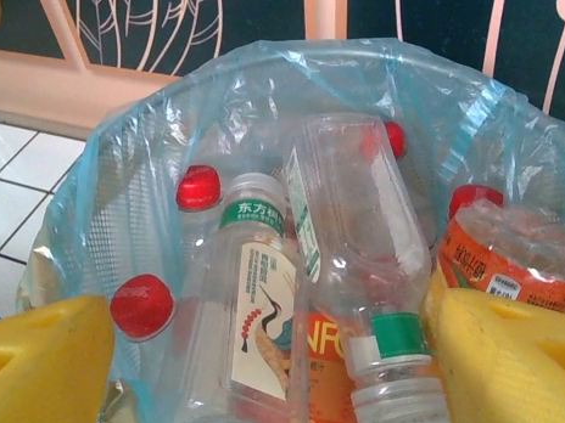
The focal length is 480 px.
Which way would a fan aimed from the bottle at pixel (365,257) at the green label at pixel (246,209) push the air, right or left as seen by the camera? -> Left
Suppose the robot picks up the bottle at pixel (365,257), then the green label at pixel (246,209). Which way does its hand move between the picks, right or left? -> Left
